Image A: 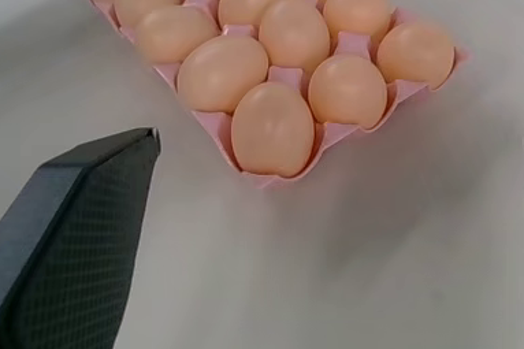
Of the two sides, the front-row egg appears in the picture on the right.
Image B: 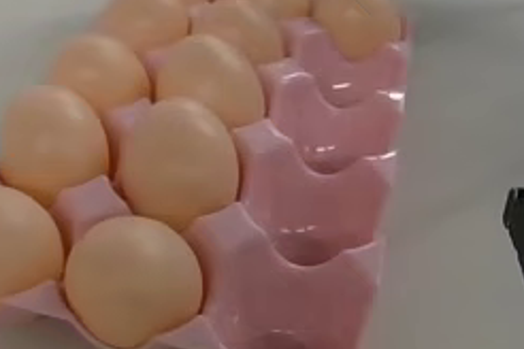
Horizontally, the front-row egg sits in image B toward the left.
